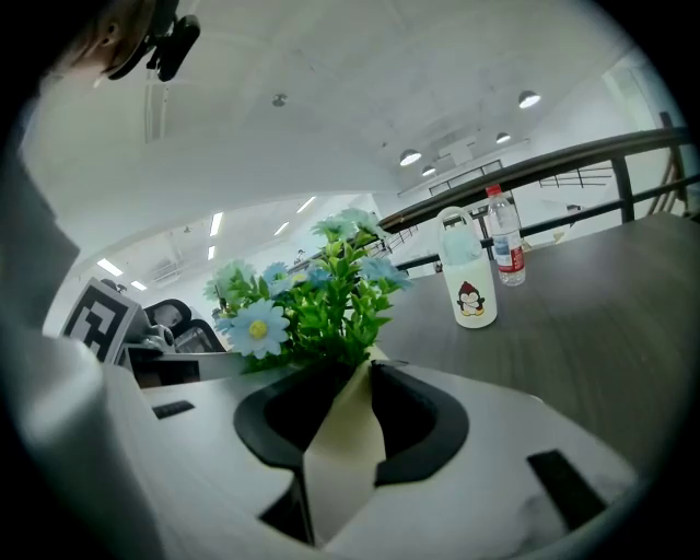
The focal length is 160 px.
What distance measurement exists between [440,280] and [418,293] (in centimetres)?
9.1

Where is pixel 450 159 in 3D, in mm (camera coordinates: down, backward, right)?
(-3873, -4326, 3283)

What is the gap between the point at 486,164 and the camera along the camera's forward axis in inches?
158.61

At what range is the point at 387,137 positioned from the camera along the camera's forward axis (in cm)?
329.6

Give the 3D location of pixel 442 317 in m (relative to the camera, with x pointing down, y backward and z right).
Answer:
(0.095, -0.339, 0.205)

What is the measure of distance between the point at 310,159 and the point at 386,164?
2793mm

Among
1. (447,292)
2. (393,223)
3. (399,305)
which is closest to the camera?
(447,292)

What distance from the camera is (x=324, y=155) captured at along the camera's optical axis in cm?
291.8

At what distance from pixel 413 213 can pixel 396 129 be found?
4171 mm

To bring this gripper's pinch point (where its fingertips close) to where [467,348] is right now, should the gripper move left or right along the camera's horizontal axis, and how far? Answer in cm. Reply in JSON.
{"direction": "right", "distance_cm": 20.1}

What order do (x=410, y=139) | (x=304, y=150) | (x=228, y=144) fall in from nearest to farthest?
1. (x=228, y=144)
2. (x=304, y=150)
3. (x=410, y=139)

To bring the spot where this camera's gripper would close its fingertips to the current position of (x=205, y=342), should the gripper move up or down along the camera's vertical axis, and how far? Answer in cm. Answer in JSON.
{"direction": "down", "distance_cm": 28.4}

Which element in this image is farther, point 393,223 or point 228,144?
point 228,144

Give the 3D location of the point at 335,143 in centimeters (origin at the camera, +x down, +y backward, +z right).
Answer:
(-292.2, -308.3, -35.1)

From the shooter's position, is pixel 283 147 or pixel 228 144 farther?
pixel 283 147

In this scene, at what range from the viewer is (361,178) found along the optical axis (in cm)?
384.8

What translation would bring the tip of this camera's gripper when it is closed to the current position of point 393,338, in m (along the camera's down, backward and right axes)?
(0.090, -0.250, 0.103)

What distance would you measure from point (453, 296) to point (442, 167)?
21.528ft

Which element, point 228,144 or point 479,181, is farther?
point 228,144

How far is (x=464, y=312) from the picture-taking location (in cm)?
26.2

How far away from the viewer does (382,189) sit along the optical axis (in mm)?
4571

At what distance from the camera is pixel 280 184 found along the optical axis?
232.9cm

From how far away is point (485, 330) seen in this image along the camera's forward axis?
0.239m

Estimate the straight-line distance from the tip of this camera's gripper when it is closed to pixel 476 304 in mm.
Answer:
259

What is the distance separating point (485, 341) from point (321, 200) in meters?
5.785

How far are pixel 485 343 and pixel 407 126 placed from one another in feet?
15.751

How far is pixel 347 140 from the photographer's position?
3119mm
